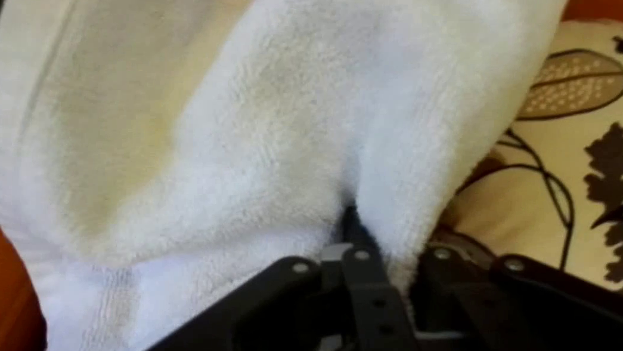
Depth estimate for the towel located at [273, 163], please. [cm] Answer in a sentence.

From the viewpoint of this photo, the towel located at [273, 163] is 14.1cm away.

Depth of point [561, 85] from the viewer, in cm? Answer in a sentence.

Point [561, 85] is at a depth of 28.3cm.

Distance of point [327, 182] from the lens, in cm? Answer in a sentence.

Point [327, 182] sits 15.1cm from the camera.

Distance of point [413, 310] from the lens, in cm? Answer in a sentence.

Seen from the camera, point [413, 310] lies at a depth of 13.4cm.

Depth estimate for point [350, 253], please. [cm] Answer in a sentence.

Judging by eye, point [350, 253] is 13.0cm from the camera.

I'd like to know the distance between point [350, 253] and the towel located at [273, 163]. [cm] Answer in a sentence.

The segment joining point [350, 253] and the towel located at [273, 163] has a length of 3.8cm.

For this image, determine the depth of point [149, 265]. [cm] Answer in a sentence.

The camera sees point [149, 265] at a depth of 14.4cm.

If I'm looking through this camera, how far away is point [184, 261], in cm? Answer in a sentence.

The z-distance from the camera to point [184, 261] is 14.2cm.

